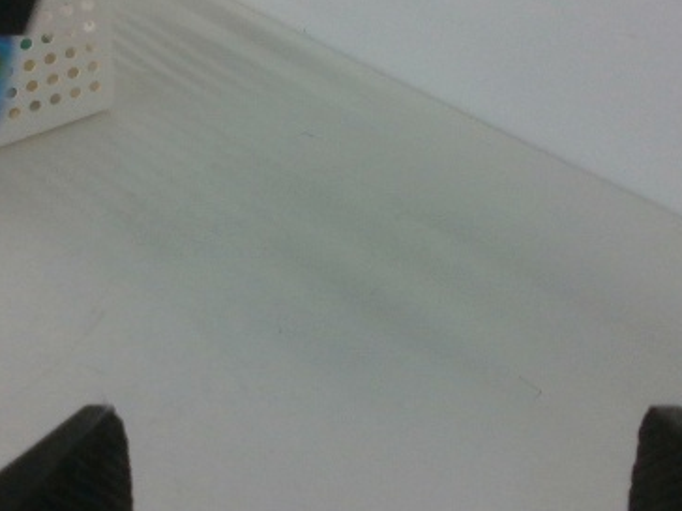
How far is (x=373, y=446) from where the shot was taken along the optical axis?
0.43 meters

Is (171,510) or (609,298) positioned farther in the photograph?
(609,298)

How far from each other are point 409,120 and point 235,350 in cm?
28.9

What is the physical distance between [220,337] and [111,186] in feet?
0.54

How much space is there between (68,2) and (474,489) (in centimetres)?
40.7

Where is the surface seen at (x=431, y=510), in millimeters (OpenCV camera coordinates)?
(43, 120, 402)

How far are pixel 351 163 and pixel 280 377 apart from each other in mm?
219

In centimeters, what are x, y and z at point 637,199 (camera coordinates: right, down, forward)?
(21.5, -4.1, 61.8)

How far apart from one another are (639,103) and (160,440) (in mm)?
388

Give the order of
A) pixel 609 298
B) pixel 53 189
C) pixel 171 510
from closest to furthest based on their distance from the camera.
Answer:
pixel 171 510
pixel 609 298
pixel 53 189

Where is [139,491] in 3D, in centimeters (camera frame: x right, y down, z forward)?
(-9.3, 10.9, 39.3)

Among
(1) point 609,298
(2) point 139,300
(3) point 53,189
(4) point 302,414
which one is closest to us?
(4) point 302,414

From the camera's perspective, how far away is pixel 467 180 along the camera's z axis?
0.62 m

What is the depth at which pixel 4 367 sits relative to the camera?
0.44 m

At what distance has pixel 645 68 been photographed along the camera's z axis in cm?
56.6

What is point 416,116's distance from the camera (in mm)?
686

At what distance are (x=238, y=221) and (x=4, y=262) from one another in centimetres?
14.6

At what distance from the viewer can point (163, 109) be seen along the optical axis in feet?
2.17

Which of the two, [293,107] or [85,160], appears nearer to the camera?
[85,160]

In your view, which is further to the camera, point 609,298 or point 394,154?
point 394,154

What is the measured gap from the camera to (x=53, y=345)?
0.46m

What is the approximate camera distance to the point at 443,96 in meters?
0.70

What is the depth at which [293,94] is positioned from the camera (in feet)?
2.29
